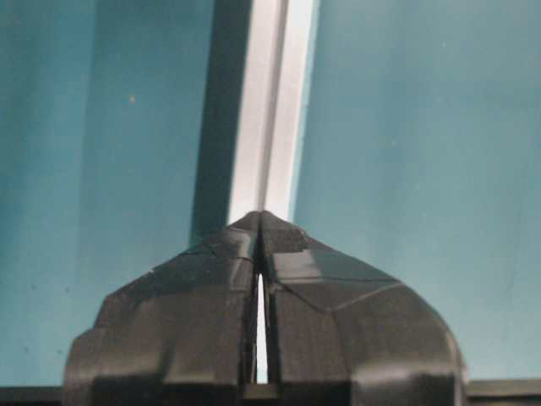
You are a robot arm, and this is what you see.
camera to the spot at <379, 209> distance pls
33.5 centimetres
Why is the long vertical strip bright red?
The strip isn't red; it is a pale silvery white.
How far away from the viewer does the spot at <365, 142> sit?
33.1 centimetres
Let me know the depth of the spot at <155, 123>.
32.4 centimetres
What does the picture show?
Dark gripper fingers, closed together, point at a pale vertical strip with a groove down its middle, against a teal surface.
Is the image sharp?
No, it's slightly blurry.
So is the point at <272, 101> further from the camera than 17 centimetres, would you say?
yes
